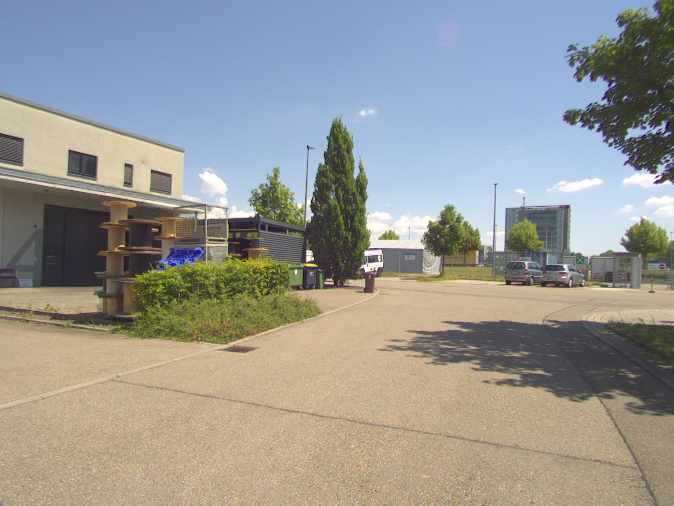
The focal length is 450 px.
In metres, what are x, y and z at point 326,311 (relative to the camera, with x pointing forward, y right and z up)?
(13.52, -0.33, -1.70)

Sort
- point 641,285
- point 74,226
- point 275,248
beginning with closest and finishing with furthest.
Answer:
point 275,248 < point 74,226 < point 641,285

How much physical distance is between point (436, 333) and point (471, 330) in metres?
1.04

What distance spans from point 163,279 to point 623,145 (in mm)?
10378

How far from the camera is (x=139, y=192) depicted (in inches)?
1096

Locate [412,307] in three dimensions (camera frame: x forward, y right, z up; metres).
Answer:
(15.14, 2.51, -1.77)

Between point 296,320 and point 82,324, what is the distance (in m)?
5.01

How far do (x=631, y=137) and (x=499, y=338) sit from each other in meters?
4.71

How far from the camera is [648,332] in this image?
29.2 ft

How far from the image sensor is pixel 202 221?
38.1 feet

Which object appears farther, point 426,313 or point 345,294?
point 345,294

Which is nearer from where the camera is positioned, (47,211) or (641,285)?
(47,211)

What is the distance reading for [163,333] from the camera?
8747mm

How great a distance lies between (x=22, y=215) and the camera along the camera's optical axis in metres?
22.2

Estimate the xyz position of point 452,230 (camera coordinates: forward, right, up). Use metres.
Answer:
(36.98, 9.40, 1.80)

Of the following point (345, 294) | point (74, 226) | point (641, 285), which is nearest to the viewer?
point (345, 294)

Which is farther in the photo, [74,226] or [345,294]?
[74,226]

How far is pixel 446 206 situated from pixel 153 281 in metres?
31.0

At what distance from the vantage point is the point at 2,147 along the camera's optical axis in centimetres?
2147

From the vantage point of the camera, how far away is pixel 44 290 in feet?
71.0

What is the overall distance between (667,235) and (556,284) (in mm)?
59928

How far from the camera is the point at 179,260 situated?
11679mm

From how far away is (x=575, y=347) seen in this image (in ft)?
26.9
